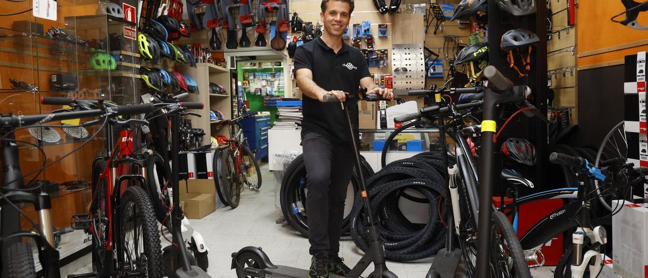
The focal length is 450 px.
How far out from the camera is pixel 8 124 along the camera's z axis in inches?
51.4

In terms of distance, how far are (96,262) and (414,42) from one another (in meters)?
4.82

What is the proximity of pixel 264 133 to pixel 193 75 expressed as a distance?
10.5 ft

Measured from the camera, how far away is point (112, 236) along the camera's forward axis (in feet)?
7.55

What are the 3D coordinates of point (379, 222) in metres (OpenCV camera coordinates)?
(0.44, 0.67, 3.57)

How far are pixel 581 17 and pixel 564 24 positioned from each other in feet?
1.83

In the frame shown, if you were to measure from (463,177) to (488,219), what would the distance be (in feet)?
2.83

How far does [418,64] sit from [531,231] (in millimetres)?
3531

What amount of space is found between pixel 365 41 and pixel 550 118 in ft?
9.08

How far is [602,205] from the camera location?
129 inches

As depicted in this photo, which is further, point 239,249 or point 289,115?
point 289,115

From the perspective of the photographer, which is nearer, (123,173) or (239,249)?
(123,173)

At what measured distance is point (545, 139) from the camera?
129 inches

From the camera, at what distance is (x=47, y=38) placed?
3379mm

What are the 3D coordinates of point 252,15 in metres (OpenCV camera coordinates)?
(-1.17, -2.01, 7.32)

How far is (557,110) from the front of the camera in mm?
4449

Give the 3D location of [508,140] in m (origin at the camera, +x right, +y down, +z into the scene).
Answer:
(1.32, 0.01, 3.18)

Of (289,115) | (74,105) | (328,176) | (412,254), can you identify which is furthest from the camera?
(289,115)

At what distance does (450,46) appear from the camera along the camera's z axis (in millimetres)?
7859

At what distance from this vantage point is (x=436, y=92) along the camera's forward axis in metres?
2.40

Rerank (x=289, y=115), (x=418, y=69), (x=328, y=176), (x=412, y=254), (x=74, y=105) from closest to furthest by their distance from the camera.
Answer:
(x=74, y=105) → (x=328, y=176) → (x=412, y=254) → (x=289, y=115) → (x=418, y=69)

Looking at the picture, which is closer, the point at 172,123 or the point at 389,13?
the point at 172,123

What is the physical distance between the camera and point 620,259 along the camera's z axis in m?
2.10
